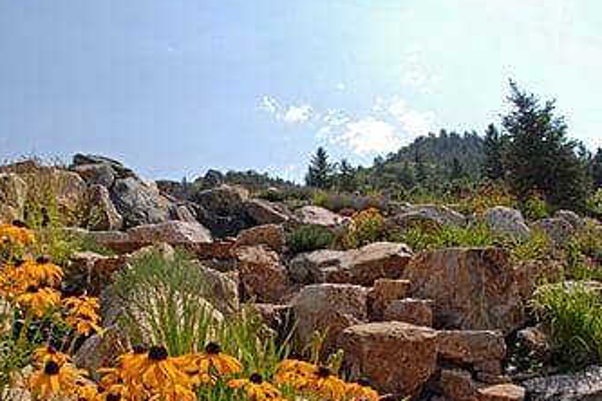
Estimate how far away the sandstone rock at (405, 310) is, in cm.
672.3
